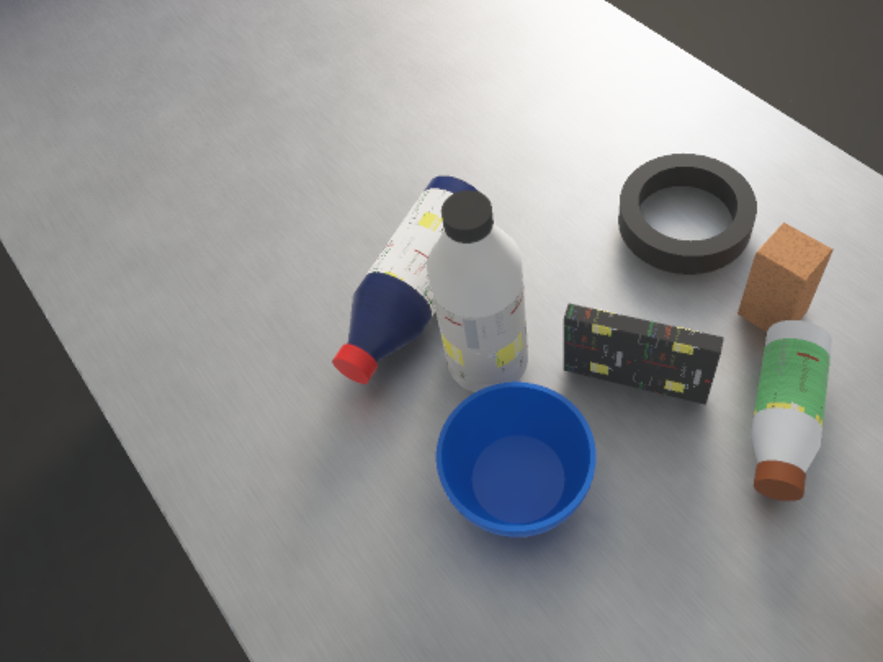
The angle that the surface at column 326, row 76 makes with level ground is 0 degrees.
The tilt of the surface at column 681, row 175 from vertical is 1 degree.
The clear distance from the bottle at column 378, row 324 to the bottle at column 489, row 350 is 1.6cm.
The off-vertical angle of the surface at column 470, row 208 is 90 degrees.
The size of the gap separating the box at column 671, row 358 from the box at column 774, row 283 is 6.5cm.
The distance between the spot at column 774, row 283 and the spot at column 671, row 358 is 9.2cm.
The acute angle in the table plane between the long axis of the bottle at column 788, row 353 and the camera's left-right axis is 71 degrees.
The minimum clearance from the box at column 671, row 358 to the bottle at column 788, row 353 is 3.0cm.
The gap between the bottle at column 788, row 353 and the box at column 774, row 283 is 0.7cm.
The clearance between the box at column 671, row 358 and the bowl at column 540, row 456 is 4.0cm.
